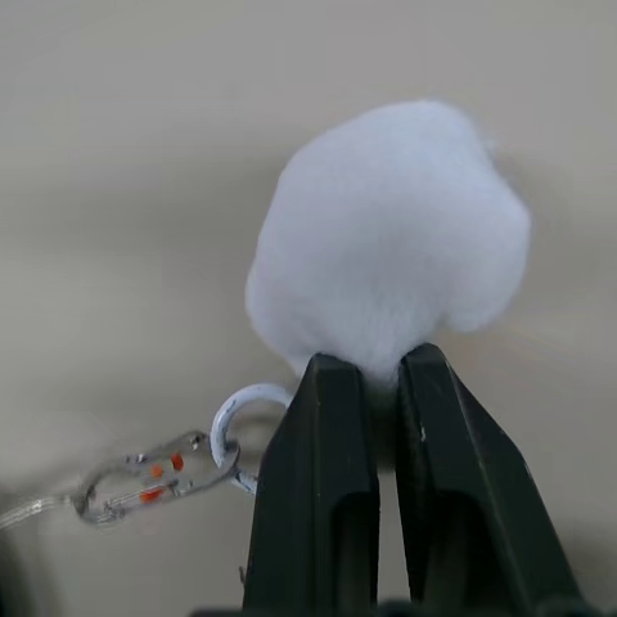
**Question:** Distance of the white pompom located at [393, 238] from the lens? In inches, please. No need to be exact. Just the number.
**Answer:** 3

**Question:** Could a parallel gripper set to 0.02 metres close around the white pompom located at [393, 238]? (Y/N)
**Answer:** N

